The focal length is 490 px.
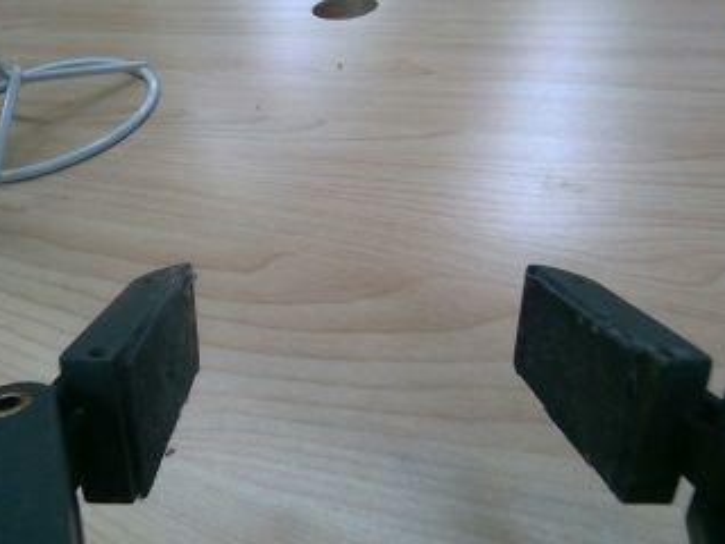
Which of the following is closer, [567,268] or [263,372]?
[263,372]

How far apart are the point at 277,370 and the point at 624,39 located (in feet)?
0.930

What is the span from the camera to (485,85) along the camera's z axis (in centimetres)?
27.3

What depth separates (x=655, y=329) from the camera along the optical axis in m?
0.077

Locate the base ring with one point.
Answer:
(53,121)

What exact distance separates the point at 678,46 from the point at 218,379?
0.304 metres

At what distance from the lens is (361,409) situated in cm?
14.7

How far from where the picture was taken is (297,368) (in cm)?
15.6

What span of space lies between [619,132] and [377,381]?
171 mm

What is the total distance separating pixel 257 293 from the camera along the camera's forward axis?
0.586ft

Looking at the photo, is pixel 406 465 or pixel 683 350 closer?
pixel 683 350

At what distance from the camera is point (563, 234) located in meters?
0.193

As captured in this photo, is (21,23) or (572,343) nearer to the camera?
(572,343)

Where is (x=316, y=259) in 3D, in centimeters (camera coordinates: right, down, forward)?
(-1.8, -0.5, 18.9)

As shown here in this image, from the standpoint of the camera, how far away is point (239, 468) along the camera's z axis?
5.33 inches

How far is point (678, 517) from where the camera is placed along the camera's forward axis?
121 mm

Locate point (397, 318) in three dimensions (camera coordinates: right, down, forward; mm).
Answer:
(11, 16, 169)

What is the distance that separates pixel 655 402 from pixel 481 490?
0.071 m
